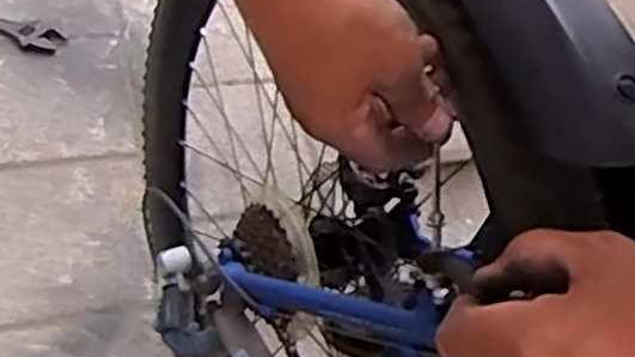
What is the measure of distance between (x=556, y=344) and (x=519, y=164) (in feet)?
0.556

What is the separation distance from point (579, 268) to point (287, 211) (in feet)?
1.161

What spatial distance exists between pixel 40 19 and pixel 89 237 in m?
0.422

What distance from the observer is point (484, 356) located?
36.1cm

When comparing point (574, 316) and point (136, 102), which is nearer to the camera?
point (574, 316)

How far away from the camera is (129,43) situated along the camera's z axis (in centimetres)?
132.7

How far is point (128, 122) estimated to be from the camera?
1227mm

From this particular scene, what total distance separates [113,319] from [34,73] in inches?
16.79

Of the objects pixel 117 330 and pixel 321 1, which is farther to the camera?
pixel 117 330

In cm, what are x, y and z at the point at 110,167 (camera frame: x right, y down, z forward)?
(-29.2, -1.6, 117.1)

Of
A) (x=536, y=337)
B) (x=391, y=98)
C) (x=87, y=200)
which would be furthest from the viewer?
(x=87, y=200)

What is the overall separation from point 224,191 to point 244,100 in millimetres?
189

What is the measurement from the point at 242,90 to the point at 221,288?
2.080 feet

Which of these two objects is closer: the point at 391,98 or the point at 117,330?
the point at 391,98

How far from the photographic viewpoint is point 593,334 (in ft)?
1.114

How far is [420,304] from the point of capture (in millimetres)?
516

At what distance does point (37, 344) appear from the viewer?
3.224ft

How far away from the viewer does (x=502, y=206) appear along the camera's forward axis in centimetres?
49.0

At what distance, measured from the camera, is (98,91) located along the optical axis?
49.08 inches

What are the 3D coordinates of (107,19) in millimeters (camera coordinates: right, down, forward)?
(-344, -260, 1356)

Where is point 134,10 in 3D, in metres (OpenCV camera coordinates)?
(-0.302, -0.279, 1.376)

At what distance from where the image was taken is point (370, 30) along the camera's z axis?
0.413m

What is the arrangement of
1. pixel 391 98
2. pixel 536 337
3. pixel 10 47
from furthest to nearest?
pixel 10 47, pixel 391 98, pixel 536 337
